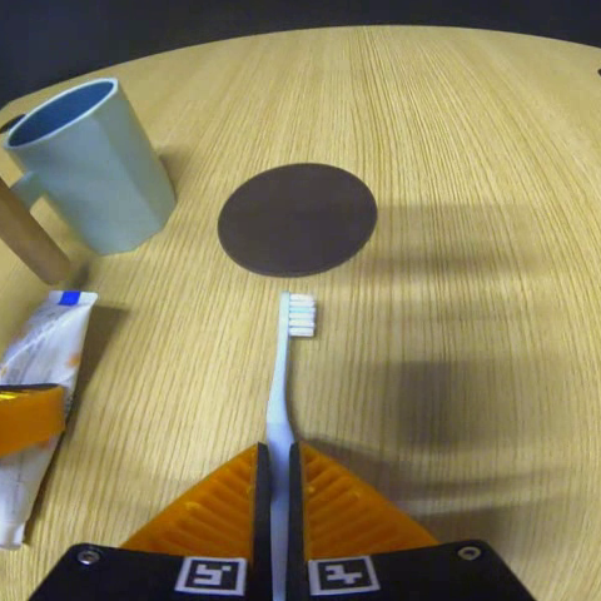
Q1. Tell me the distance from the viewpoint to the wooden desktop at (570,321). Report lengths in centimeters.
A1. 15.6

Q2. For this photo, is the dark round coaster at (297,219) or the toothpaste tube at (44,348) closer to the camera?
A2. toothpaste tube

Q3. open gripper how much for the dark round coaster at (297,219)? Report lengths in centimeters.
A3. 9.3

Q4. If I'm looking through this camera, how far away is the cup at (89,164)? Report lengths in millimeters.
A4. 176

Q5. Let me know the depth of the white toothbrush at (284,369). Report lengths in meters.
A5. 0.169

